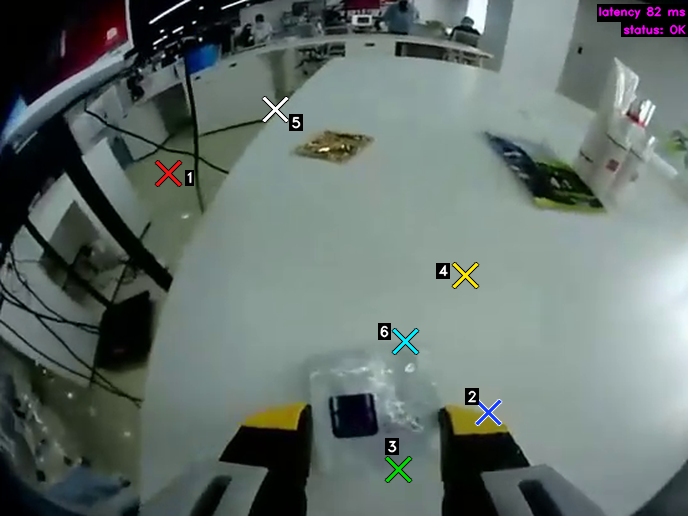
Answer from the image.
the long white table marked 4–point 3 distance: 12.3 centimeters.
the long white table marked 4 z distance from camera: 15.6 centimeters.
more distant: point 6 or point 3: Point 6.
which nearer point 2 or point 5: Point 2.
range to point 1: 195.6 centimeters.
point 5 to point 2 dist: 272.5 centimeters.
